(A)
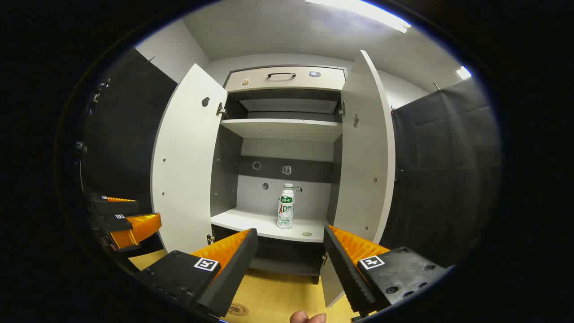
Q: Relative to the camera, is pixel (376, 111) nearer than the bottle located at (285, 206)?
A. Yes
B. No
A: A. Yes
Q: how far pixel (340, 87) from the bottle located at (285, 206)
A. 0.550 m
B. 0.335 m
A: A. 0.550 m
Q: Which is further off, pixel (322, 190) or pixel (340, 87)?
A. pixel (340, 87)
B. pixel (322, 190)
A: B. pixel (322, 190)
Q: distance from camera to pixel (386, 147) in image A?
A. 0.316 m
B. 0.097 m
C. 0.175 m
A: C. 0.175 m
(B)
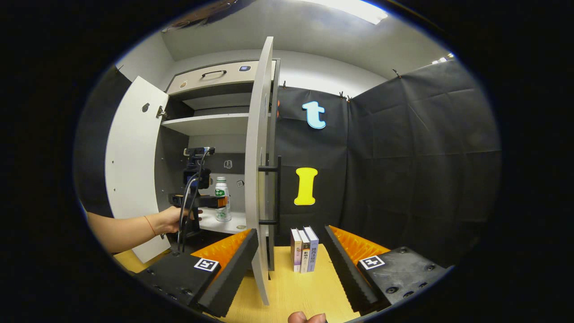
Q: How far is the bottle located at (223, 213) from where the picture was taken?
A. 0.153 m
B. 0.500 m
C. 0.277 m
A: B. 0.500 m
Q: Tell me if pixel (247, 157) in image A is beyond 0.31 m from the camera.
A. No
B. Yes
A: B. Yes
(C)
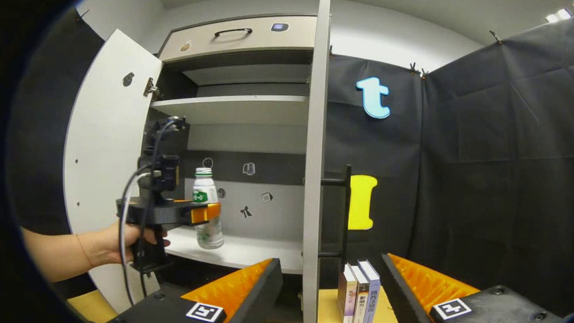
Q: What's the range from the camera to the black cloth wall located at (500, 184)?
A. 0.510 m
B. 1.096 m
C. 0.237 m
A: A. 0.510 m
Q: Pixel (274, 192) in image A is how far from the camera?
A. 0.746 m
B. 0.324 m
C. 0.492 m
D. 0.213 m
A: A. 0.746 m
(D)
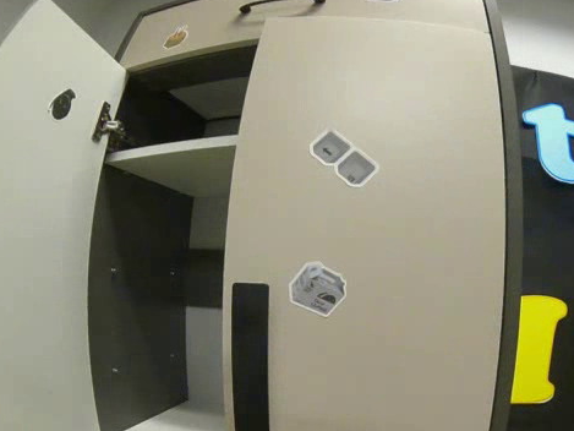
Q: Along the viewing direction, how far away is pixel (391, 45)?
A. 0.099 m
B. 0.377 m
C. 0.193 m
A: B. 0.377 m
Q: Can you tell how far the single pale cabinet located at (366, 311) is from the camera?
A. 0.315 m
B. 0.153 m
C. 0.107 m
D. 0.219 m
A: A. 0.315 m
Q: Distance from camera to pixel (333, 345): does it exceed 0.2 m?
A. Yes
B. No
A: A. Yes
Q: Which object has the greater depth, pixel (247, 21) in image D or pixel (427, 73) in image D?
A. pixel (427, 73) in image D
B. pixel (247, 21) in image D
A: B. pixel (247, 21) in image D
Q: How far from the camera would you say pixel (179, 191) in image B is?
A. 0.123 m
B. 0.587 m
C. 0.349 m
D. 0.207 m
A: B. 0.587 m
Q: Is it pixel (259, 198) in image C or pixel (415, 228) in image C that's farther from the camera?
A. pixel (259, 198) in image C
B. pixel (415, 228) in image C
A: B. pixel (415, 228) in image C
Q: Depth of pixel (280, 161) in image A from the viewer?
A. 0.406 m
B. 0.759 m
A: B. 0.759 m
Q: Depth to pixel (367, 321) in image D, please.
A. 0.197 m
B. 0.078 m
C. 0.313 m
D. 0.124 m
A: C. 0.313 m
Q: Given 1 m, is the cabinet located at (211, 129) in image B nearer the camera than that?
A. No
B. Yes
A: B. Yes
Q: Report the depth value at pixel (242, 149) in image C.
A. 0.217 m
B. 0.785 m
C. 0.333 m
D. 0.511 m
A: B. 0.785 m
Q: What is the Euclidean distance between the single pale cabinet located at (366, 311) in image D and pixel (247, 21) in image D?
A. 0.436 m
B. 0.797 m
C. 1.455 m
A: A. 0.436 m
